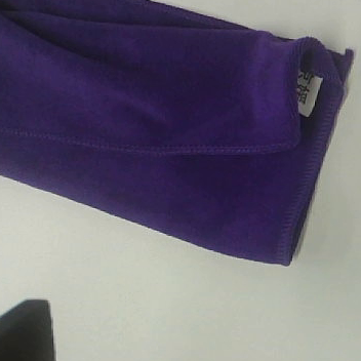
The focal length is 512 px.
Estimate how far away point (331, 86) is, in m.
0.286
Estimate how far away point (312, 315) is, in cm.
29.6
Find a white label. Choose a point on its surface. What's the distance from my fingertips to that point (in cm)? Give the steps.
Where the fingertips would meet: pixel (232, 334), depth ≈ 12.0 cm
White label: pixel (306, 89), depth ≈ 28.8 cm
Forward = object depth − fingertip depth = 28.8 − 12.0 = 16.8 cm
Right of the fingertips ≈ 4.1 cm
Down from the fingertips ≈ -9.4 cm
Straight-line distance = √(forward² + right² + down²) = √(16.8² + 4.1² + (-9.4)²) = 19.7 cm
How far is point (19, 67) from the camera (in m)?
0.299
